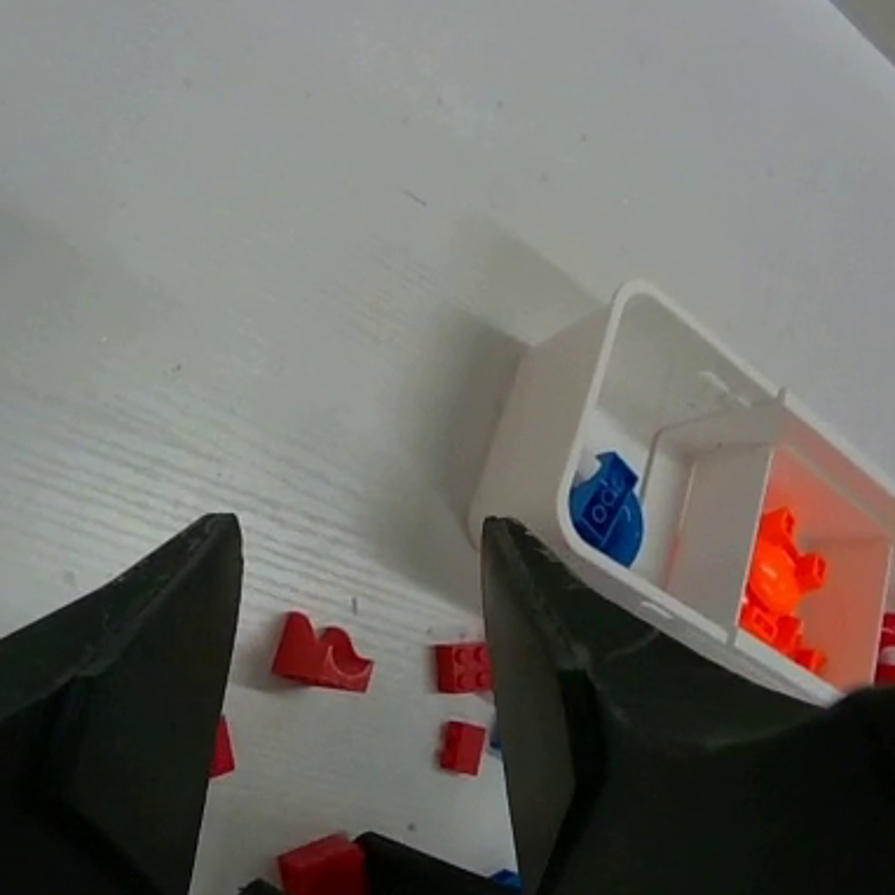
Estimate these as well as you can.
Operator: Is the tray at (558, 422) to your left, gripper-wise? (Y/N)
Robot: N
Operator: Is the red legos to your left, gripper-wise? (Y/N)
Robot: Y
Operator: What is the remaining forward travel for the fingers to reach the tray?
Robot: 105 millimeters
